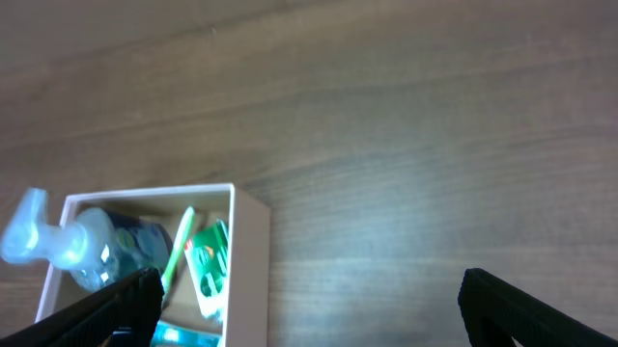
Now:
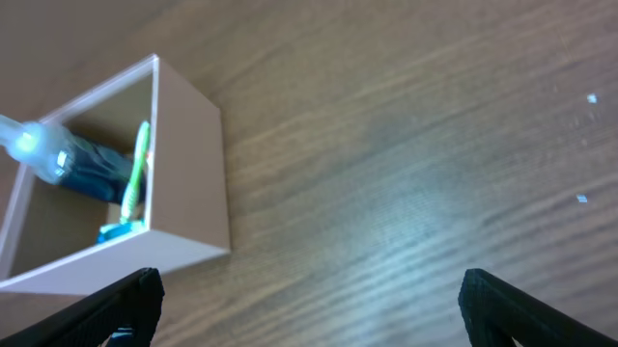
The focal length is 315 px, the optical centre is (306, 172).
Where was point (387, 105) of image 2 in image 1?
[448, 284]
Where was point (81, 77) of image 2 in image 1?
[99, 77]
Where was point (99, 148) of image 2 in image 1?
[138, 236]
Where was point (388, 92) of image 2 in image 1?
[452, 268]
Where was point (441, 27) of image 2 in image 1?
[518, 215]
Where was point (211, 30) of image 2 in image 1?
[268, 91]
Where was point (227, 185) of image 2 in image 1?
[268, 304]
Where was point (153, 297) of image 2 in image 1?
on the gripper
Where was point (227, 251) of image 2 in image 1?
out of view
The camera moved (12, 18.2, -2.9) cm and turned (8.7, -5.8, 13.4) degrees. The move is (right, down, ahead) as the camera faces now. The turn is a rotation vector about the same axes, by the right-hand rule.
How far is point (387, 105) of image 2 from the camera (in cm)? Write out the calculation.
In image 1: (448, 284)
Lens distortion: small
Without the rotation = (448, 284) rotated by (-8.7, 5.8, -13.4) degrees = (530, 304)
Disparity in y = 304 - 105 = 199 px
Pixels from centre = 304 - 172 = 132 px
Depth = (focal length × move down - pixels from centre × move ahead) / disparity = (315 × 18.2 - 132 × (-2.9)) / 199 = (5733 - (-382.8)) / 199 = 6115.8 / 199 = 30.7 cm
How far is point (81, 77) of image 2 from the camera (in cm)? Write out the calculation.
In image 1: (99, 77)
Lens distortion: small
Without the rotation = (99, 77) rotated by (-8.7, 5.8, -13.4) degrees = (136, 173)
Disparity in y = 173 - 77 = 96 px
Pixels from centre = 173 - 172 = 1 px
Depth = (focal length × move down - pixels from centre × move ahead) / disparity = (315 × 18.2 - 1 × (-2.9)) / 96 = (5733 - (-2.9)) / 96 = 5735.9 / 96 = 59.7 cm
